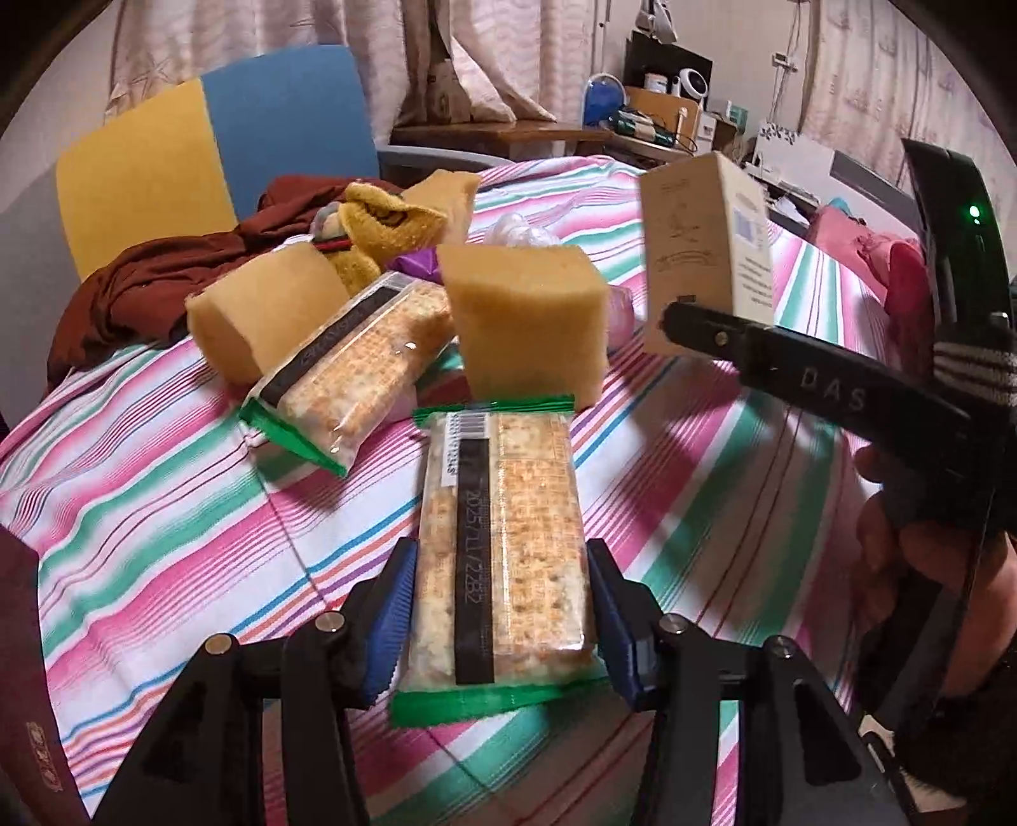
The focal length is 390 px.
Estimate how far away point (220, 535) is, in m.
0.122
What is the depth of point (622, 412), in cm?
16.6
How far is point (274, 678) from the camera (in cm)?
6.1
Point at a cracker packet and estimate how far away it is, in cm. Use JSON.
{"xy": [503, 612], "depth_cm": 9.5}
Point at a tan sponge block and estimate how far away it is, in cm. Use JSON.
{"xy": [527, 308], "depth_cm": 11.8}
